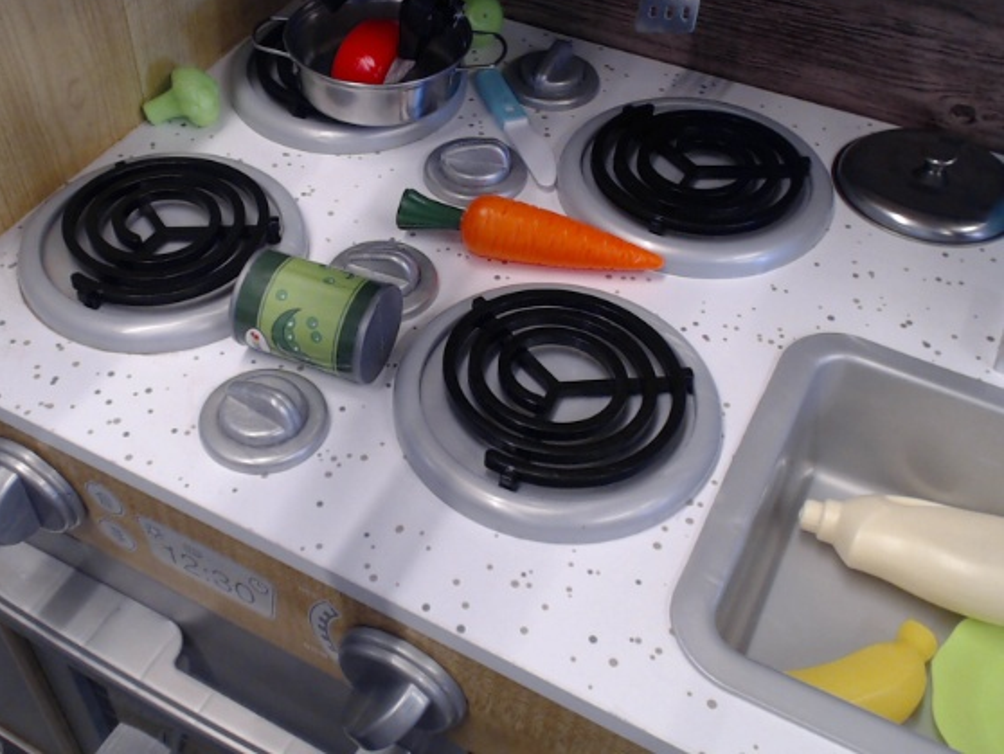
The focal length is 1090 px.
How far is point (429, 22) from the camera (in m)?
0.536
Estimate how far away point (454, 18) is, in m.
0.531
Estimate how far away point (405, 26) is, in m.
0.544
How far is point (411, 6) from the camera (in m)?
0.528
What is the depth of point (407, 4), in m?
0.529
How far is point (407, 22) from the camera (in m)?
0.541
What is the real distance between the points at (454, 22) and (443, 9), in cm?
0.8
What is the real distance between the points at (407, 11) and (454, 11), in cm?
2.3
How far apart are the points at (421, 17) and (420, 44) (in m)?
0.023
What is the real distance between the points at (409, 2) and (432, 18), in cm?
1.4
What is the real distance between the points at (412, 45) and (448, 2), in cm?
3.7
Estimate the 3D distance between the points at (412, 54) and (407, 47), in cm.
0.5
